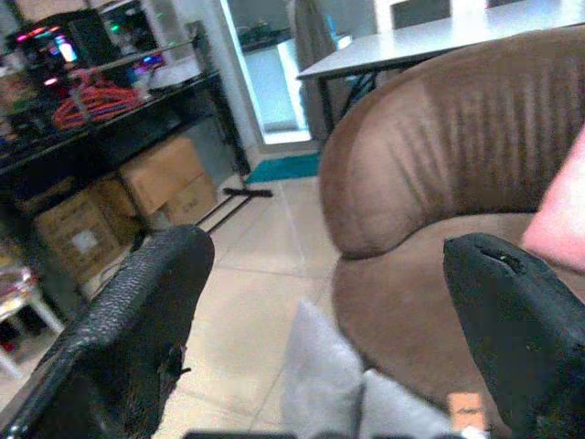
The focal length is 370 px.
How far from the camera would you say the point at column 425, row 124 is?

Approx. 33.7 inches

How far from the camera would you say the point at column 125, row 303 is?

Approx. 2.5 inches

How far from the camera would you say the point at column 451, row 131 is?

Approx. 33.6 inches

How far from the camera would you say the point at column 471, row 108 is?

Approx. 33.0 inches

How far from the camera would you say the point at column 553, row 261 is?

Approx. 26.1 inches

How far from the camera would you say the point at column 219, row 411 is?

Approx. 41.4 inches

